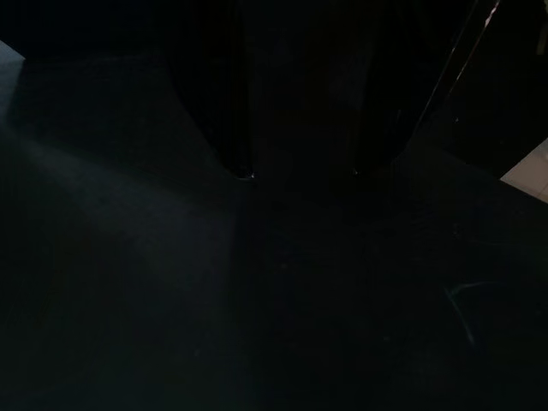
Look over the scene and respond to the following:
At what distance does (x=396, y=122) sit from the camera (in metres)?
0.081

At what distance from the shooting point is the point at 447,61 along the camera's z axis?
66 mm
